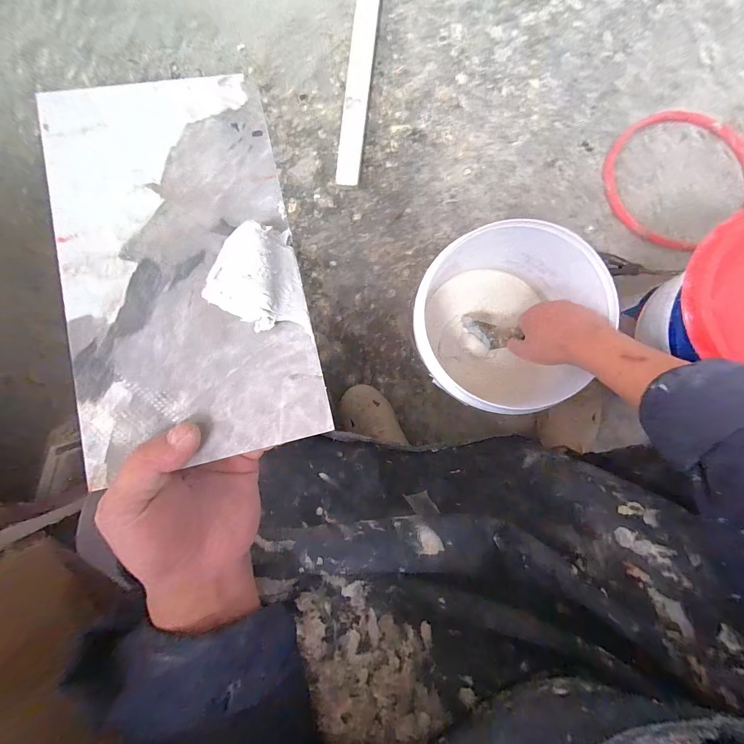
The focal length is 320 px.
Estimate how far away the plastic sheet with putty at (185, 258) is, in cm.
20.9
